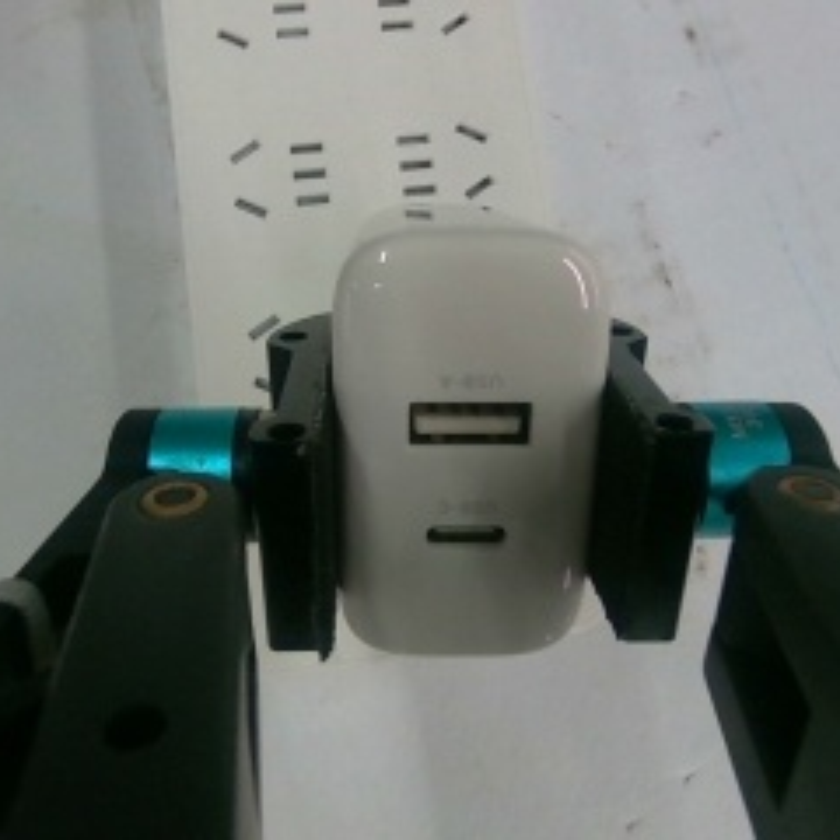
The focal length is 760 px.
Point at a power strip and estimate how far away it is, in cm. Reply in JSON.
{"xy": [348, 103], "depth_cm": 17.9}
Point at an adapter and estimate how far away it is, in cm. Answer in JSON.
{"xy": [467, 306], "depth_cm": 9.3}
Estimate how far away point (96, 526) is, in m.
0.080
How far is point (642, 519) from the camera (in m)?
0.086
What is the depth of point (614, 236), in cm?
21.2
